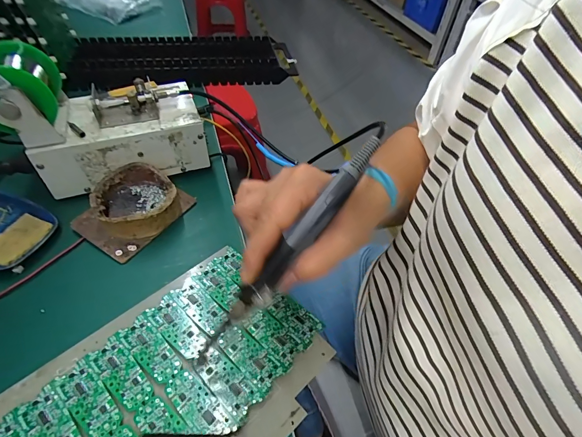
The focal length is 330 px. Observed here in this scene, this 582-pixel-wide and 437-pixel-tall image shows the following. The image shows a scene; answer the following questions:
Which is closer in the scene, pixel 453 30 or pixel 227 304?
pixel 227 304

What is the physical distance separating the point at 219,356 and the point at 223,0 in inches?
97.58

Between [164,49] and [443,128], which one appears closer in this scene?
[443,128]

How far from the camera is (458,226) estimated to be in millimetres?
230

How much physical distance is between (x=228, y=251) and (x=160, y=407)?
148 millimetres

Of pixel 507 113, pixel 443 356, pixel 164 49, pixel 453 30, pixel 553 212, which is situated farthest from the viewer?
pixel 453 30

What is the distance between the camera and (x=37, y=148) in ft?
1.117

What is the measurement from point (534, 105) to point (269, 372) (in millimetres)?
265

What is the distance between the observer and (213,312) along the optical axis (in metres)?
0.302

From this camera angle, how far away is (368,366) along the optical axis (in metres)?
0.340

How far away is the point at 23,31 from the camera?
0.478 metres

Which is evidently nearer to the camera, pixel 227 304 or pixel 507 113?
pixel 507 113

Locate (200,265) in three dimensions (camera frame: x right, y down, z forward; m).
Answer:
(-0.092, 0.048, 0.341)

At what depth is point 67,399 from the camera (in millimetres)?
248

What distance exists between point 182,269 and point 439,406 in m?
0.256

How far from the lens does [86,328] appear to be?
293 mm

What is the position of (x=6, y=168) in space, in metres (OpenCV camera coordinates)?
(-0.300, -0.052, 0.352)

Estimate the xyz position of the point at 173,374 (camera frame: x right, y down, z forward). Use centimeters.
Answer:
(-9.3, 12.4, 26.5)

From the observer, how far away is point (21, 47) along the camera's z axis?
0.355m

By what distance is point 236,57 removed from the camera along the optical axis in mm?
611

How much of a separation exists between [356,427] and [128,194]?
1.442ft

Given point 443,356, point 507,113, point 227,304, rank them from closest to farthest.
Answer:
point 507,113, point 443,356, point 227,304

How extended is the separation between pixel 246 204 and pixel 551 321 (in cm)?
20.7
